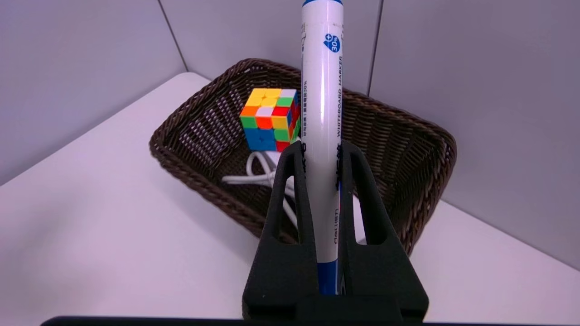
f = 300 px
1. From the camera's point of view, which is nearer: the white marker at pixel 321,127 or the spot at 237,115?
the white marker at pixel 321,127
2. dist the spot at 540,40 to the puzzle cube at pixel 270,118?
about 23.5 centimetres
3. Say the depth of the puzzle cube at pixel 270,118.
about 32.7 centimetres
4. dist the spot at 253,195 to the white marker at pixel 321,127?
about 27.6 centimetres
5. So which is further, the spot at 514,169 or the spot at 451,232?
the spot at 451,232
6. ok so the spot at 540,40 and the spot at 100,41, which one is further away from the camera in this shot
the spot at 100,41
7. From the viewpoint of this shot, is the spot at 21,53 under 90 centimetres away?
yes
